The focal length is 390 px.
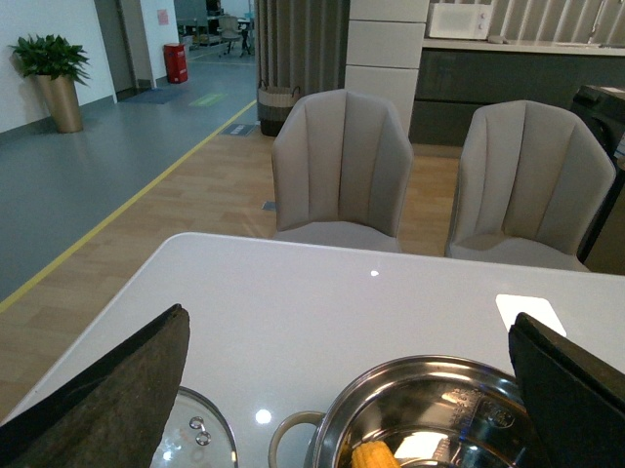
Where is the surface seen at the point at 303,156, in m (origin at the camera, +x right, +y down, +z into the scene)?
(-0.030, -0.297, 1.387)

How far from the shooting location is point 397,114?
1.300 m

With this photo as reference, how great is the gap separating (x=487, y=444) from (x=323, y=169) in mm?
1157

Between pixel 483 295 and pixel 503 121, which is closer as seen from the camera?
pixel 483 295

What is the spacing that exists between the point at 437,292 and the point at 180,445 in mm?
469

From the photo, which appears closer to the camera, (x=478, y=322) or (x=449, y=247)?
(x=478, y=322)

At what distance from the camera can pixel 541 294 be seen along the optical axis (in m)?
0.689

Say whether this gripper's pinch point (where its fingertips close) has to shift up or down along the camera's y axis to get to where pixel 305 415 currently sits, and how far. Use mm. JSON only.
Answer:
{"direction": "down", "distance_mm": 138}

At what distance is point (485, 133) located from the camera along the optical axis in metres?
1.243

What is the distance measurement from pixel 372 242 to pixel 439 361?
39.58 inches

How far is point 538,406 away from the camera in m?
0.088

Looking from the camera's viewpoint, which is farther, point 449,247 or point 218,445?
point 449,247

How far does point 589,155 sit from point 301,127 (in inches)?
36.15

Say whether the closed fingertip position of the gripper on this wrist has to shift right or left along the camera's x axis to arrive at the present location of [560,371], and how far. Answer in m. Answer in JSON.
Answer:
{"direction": "right", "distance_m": 0.043}

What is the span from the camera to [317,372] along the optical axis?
53.7 cm

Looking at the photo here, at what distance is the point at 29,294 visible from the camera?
1808 mm

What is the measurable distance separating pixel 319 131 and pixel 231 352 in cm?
99.1

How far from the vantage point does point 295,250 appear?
79.7cm

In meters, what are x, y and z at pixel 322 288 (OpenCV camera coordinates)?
(0.020, 0.086, 0.698)

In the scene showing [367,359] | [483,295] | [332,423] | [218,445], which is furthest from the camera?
[483,295]

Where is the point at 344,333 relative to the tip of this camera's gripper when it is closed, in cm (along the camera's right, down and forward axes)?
(4.1, 12.4, 50.1)

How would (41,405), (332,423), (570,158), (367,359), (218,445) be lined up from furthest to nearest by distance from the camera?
1. (570,158)
2. (367,359)
3. (218,445)
4. (332,423)
5. (41,405)

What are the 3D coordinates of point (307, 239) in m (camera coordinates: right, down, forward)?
(-0.016, -0.002, 1.385)

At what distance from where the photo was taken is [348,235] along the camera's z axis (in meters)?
1.406

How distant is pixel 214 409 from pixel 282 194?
38.99 inches

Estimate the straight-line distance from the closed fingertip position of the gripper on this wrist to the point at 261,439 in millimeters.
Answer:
411

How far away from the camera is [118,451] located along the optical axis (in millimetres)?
72
